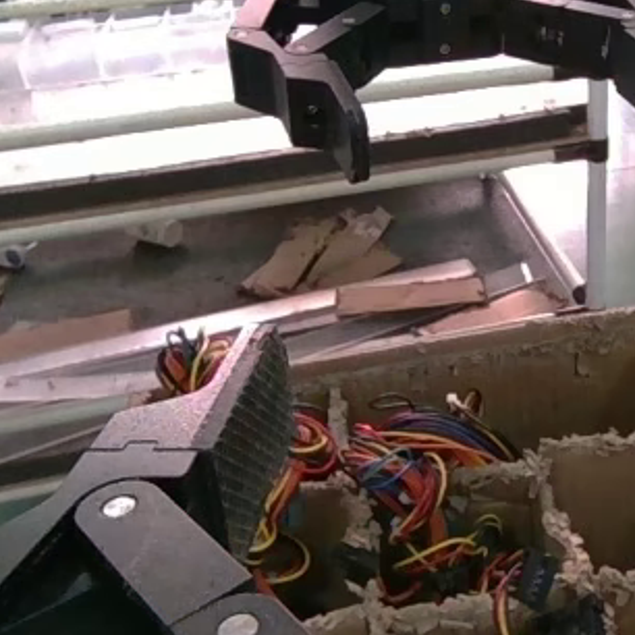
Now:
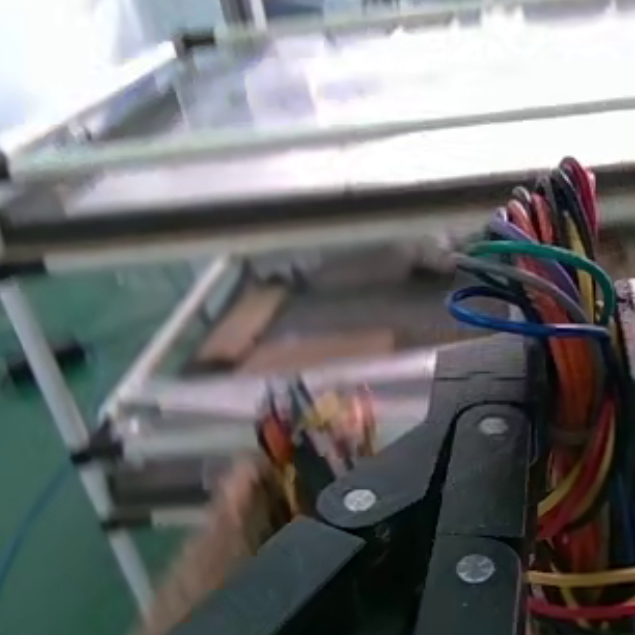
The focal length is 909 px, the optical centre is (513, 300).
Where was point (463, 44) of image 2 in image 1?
[178, 31]
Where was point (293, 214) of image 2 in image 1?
[36, 204]
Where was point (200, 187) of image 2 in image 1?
out of view
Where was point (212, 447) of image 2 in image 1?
out of view
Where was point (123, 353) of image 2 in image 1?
out of view
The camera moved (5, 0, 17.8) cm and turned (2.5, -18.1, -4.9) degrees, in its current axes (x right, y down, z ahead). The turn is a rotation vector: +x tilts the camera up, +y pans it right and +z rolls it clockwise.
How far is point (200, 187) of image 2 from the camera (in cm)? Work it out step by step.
In image 1: out of view, so can't triangulate
Depth by eye ≈ 105.0 cm
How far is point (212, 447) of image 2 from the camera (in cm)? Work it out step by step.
In image 1: out of view, so can't triangulate
Depth by eye ≈ 123.0 cm
